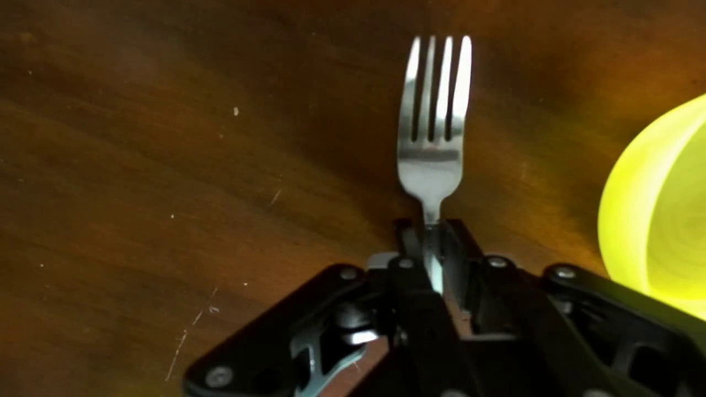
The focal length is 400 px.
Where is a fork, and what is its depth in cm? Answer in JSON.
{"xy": [430, 149], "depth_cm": 16.9}
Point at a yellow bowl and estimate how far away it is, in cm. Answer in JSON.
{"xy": [653, 200], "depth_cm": 12.9}
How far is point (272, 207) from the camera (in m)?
0.18
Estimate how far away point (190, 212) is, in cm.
17.7
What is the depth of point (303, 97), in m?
0.17
